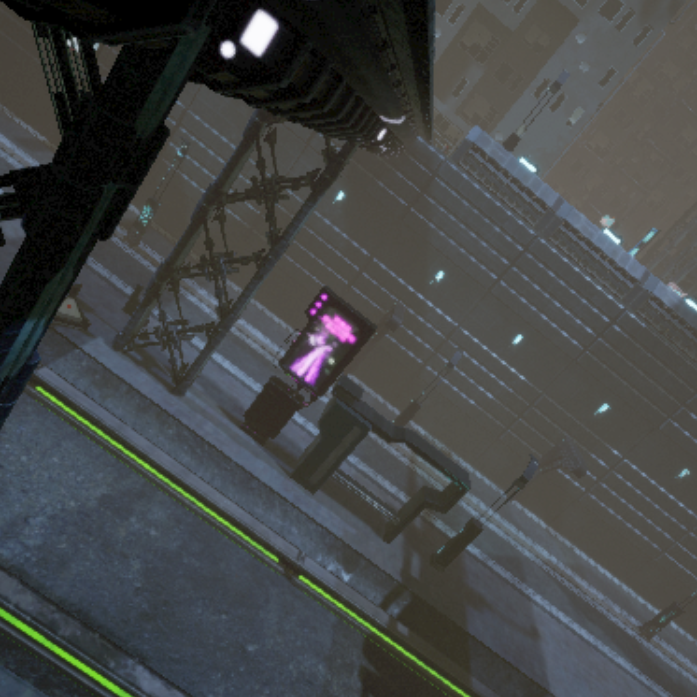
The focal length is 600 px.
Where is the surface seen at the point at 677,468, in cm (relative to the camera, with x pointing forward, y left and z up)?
(3317, -1840, -677)

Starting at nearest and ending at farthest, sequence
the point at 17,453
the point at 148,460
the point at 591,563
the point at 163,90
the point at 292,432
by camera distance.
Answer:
the point at 163,90 → the point at 17,453 → the point at 148,460 → the point at 292,432 → the point at 591,563

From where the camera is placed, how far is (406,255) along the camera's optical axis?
32.1 meters

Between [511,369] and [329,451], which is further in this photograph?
[511,369]

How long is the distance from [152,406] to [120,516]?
14.4 ft

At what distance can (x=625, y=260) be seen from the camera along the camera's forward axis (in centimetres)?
3124

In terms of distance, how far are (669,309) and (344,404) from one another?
20369 mm

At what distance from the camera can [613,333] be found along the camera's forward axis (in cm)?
3151

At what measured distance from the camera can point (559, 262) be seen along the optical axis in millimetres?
30929

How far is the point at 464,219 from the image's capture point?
102 feet

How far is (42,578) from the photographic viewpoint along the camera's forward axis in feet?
43.7

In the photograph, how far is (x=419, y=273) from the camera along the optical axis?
32.2m

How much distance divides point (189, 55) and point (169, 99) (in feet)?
1.46

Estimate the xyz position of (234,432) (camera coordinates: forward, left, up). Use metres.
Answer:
(21.32, 4.10, -3.07)

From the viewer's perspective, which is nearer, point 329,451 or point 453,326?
point 329,451

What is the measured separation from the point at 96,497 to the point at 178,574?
3.12 meters

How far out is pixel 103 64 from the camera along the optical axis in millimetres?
31534

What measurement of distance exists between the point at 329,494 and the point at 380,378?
12.8 meters

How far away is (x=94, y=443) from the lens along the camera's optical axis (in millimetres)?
17957

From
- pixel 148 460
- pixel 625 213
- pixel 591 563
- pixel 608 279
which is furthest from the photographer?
pixel 625 213

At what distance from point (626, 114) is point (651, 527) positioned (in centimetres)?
4574

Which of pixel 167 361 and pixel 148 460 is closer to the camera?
pixel 148 460

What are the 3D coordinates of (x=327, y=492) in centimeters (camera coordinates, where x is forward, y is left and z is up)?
(2211, 78, -545)
